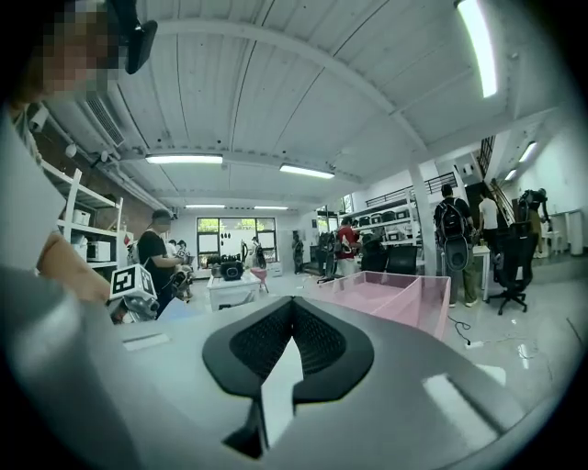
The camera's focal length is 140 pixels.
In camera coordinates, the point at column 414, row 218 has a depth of 2.31m.
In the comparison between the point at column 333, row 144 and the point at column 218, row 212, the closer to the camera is the point at column 333, row 144.
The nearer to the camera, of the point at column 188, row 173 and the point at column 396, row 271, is the point at column 396, row 271.
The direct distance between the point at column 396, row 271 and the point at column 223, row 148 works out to 3.53m.
